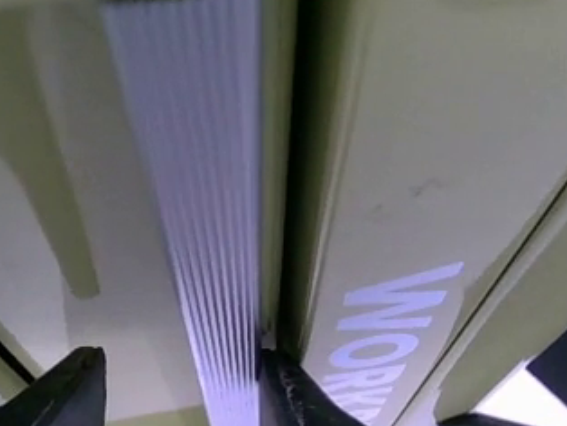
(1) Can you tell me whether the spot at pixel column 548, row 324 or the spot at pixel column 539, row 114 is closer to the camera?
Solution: The spot at pixel column 539, row 114.
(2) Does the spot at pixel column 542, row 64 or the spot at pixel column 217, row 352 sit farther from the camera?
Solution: The spot at pixel column 217, row 352.
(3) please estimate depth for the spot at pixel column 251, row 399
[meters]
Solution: Roughly 0.157 m.
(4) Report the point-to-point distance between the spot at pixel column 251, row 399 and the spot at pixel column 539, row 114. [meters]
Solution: Roughly 0.101 m.
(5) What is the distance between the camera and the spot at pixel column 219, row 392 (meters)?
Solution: Roughly 0.150 m.
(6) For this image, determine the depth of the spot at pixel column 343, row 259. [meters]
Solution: Roughly 0.099 m.
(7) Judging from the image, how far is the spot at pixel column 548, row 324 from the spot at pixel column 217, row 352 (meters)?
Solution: Roughly 0.062 m.
